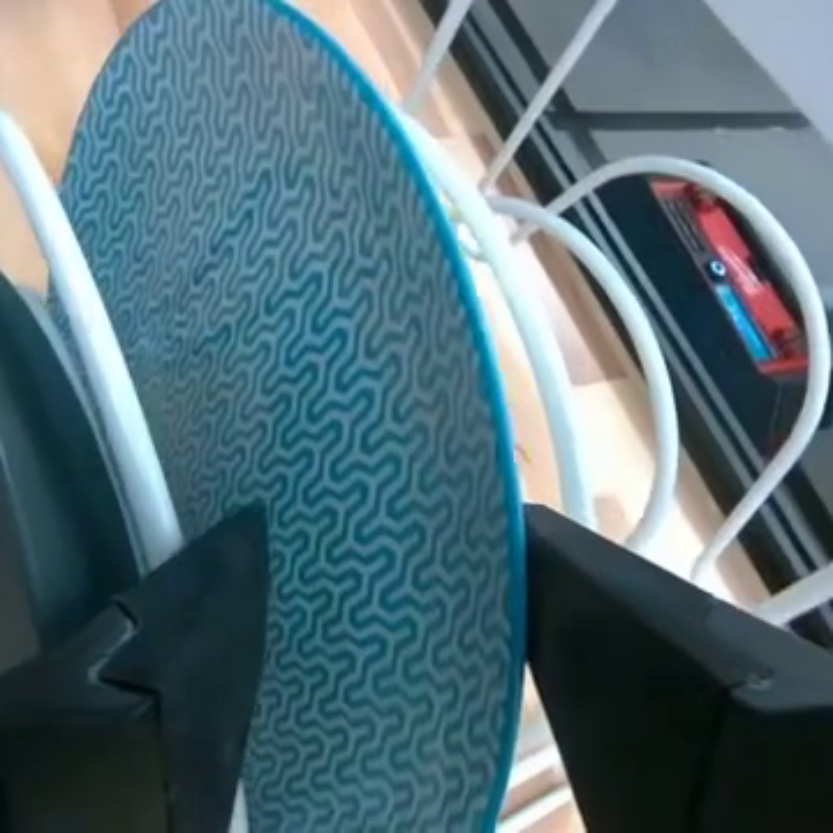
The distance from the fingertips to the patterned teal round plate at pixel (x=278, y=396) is 2.9 cm.
